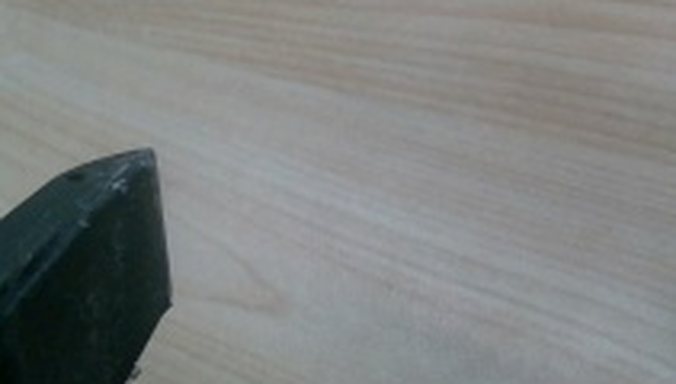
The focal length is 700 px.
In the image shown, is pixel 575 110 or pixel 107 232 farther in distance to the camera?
pixel 575 110

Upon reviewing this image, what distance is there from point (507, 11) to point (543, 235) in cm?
5.9

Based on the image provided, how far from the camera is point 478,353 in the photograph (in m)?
0.115

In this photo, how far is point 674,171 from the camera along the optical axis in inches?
4.75

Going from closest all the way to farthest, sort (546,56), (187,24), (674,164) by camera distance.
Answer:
(674,164), (546,56), (187,24)

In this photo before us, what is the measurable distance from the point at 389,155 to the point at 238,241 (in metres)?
0.034

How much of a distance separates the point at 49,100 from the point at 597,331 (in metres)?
0.142

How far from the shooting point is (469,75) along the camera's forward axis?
0.147 meters

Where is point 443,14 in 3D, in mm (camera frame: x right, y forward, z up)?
(25, 159, 42)

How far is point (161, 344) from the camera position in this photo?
5.27 inches

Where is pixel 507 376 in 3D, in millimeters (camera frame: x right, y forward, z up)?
(27, 111, -29)

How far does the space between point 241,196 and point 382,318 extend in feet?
0.138

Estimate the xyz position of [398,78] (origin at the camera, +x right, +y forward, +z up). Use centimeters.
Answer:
(1.4, 15.2, 2.5)

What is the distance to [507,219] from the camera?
126 millimetres

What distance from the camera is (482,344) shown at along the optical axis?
115 millimetres

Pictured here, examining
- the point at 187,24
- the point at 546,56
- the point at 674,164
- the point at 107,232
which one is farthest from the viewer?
the point at 187,24

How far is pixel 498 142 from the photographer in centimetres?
13.6

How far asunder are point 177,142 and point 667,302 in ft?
0.352

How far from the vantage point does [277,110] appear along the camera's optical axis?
15.8cm

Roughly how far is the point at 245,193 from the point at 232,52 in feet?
0.142

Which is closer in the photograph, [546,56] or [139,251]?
[139,251]

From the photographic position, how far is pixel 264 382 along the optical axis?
124 mm

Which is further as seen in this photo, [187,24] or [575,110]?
[187,24]
